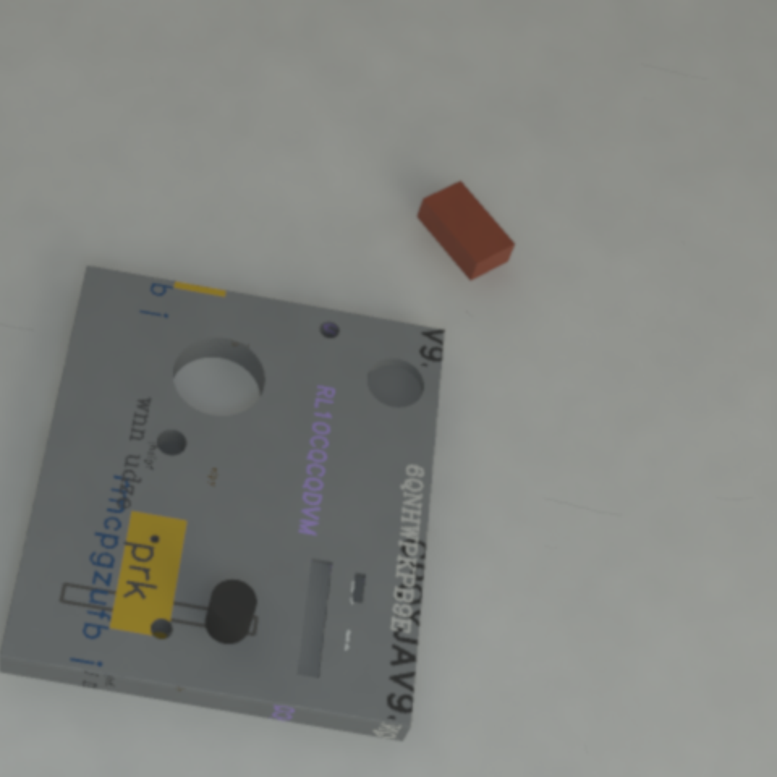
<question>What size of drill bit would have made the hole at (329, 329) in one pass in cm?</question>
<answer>1</answer>
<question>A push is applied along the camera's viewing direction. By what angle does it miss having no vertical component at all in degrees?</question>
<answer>56</answer>
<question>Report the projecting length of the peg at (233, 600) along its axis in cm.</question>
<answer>2</answer>
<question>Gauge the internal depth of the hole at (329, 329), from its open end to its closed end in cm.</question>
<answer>1</answer>
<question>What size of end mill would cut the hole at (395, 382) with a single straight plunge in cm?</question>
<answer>3</answer>
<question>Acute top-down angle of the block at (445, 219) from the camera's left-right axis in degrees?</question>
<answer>54</answer>
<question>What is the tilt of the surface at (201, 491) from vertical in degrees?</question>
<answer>90</answer>
